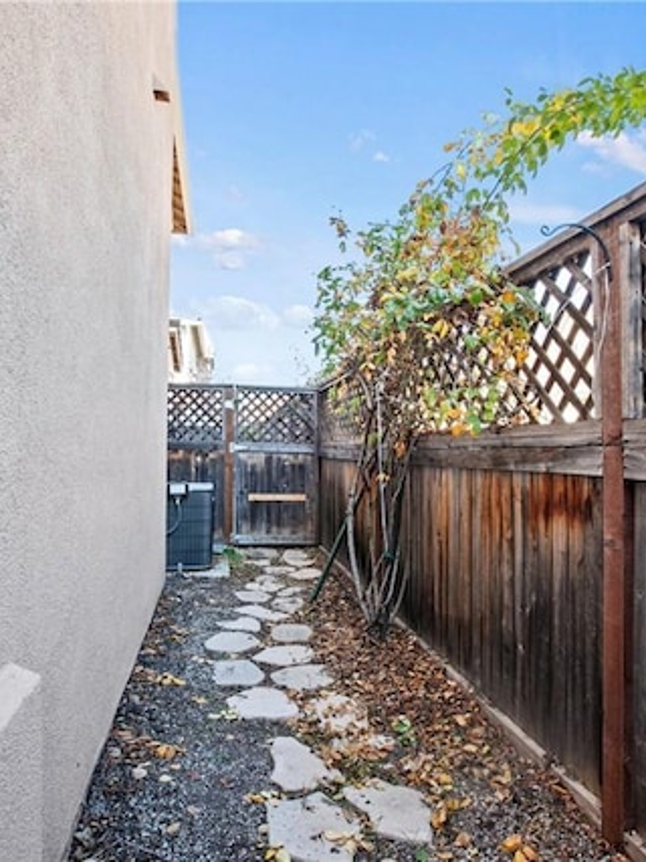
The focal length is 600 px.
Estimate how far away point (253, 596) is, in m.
4.889
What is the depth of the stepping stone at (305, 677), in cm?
324.4
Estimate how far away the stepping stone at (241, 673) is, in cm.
326.6
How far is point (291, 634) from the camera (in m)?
3.983
